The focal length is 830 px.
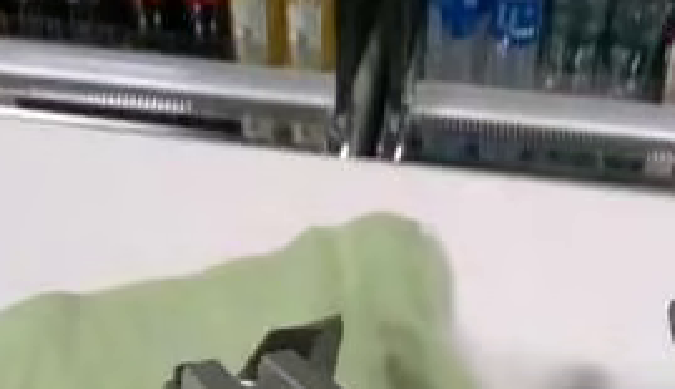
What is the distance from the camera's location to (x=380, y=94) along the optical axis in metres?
1.063

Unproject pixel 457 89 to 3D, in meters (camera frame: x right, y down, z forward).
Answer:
(0.157, -0.136, 1.060)

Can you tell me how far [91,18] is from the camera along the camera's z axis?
1130 mm

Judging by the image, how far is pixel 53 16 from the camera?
1.148 m

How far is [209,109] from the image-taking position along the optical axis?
42.84 inches

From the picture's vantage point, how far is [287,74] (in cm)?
109.3

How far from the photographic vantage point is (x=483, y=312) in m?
0.261

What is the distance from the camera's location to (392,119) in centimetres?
104.1

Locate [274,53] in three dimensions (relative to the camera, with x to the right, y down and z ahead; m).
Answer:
(-0.076, -0.182, 1.097)

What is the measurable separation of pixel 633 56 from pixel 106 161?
2.744 feet

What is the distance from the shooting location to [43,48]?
113.5 cm

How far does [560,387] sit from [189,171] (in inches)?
6.01

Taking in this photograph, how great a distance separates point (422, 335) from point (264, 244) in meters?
0.064

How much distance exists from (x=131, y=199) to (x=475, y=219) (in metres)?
0.118

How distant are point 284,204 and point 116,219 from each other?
5.5cm

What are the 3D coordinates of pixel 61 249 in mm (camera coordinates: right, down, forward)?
(-85, 17, 285)

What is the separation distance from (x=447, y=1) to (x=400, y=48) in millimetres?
83

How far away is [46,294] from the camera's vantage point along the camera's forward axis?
0.885 feet
